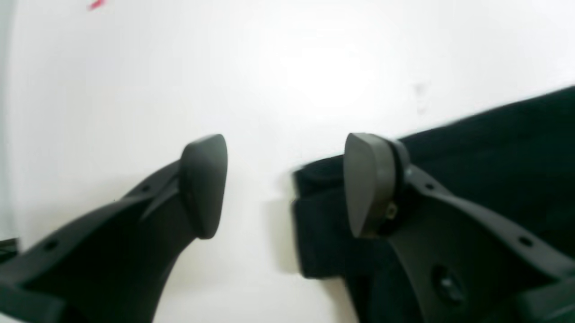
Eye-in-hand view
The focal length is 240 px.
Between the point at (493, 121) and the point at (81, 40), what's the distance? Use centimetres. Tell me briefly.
41.1 cm or so.

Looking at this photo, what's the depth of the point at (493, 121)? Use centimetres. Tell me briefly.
Roughly 16.7 cm from the viewpoint.

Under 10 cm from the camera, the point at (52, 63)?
No

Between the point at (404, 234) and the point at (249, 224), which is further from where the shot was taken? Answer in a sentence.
That would be the point at (249, 224).

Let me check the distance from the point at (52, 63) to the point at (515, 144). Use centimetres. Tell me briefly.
~46.9 cm

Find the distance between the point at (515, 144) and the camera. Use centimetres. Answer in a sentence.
The depth is 16.6 cm.

